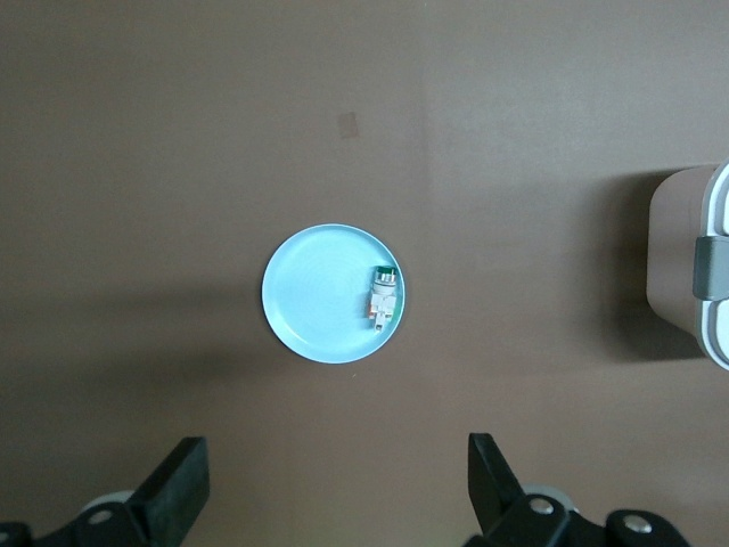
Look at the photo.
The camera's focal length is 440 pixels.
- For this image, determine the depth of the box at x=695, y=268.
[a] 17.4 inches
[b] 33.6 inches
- a
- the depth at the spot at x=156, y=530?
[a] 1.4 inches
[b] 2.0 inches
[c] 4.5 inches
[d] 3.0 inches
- c
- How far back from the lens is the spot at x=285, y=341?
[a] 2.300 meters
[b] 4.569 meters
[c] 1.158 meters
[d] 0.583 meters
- d
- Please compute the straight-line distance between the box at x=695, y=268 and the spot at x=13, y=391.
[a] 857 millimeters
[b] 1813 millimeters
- a
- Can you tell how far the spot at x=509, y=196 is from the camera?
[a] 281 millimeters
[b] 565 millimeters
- b
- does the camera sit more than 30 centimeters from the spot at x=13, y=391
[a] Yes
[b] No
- a
